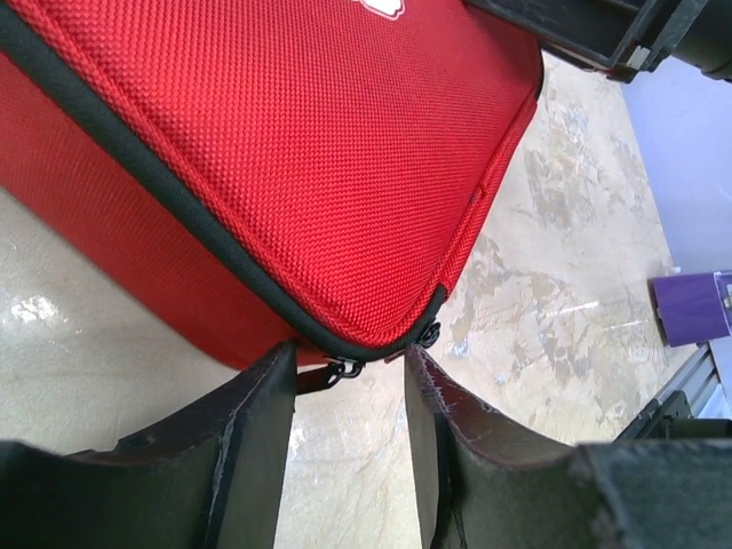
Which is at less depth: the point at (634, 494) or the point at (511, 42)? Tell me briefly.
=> the point at (634, 494)
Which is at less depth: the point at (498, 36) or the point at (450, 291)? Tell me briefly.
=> the point at (450, 291)
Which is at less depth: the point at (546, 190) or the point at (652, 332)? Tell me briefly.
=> the point at (546, 190)
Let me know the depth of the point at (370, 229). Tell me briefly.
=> Depth: 141 mm.
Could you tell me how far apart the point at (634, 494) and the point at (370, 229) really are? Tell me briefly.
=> Roughly 115 mm.
